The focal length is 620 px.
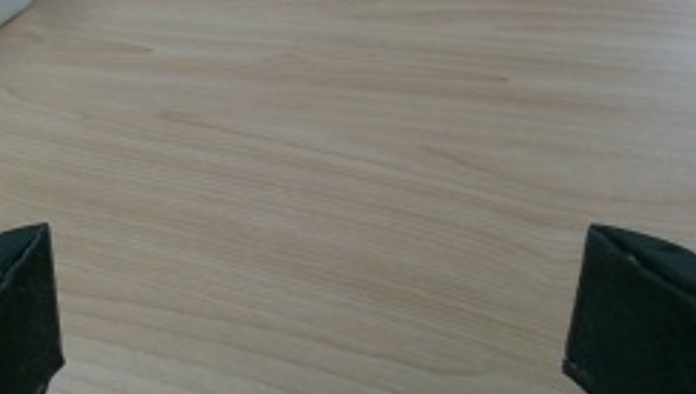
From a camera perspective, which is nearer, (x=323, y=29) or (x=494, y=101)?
(x=494, y=101)

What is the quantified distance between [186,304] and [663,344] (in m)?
0.140

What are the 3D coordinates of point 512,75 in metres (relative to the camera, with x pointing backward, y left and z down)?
(-0.285, -0.070, -0.053)

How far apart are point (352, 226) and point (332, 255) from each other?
0.015m

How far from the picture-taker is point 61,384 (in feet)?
0.545

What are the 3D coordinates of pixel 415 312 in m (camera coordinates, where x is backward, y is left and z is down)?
(-0.187, -0.019, 0.034)

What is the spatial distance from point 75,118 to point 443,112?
162 mm

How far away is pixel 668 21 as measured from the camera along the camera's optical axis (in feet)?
1.043

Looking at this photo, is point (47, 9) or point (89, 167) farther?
point (47, 9)

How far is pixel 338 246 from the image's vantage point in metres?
0.207

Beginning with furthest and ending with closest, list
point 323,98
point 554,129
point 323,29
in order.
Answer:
1. point 323,29
2. point 323,98
3. point 554,129

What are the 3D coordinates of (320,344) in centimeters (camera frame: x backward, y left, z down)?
(-17.8, 0.8, 4.2)

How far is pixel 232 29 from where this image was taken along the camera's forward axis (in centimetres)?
32.9

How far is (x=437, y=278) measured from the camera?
7.76 inches

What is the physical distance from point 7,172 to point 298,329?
148 mm

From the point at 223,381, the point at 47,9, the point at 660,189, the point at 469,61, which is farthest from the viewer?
the point at 47,9

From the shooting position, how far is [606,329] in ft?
0.300

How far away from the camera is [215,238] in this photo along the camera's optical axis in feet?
0.691

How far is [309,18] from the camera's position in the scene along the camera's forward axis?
1.099 feet

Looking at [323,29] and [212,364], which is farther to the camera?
[323,29]

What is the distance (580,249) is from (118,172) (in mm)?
169

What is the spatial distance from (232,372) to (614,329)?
0.361 ft

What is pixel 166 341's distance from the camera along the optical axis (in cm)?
17.8
